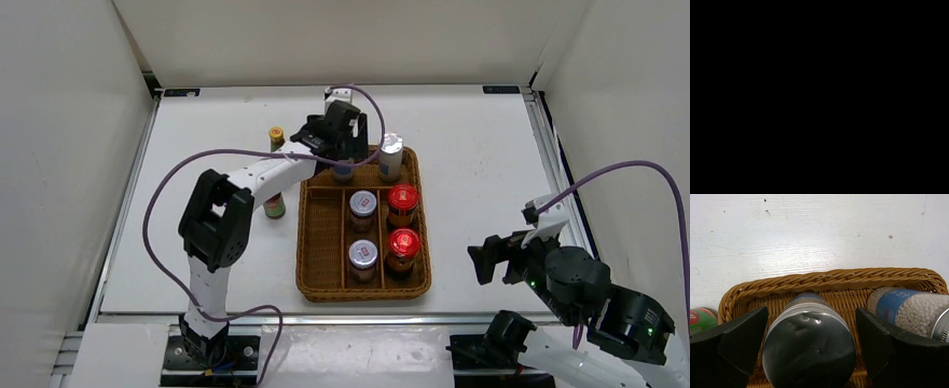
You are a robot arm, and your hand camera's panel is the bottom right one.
you're the gripper. is the silver-topped white shaker located at column 809, row 345 less than 0.1 m from your fingertips?
Answer:
yes
